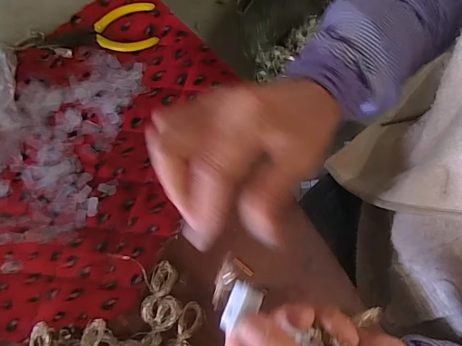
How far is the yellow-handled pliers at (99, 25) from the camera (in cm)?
36.5
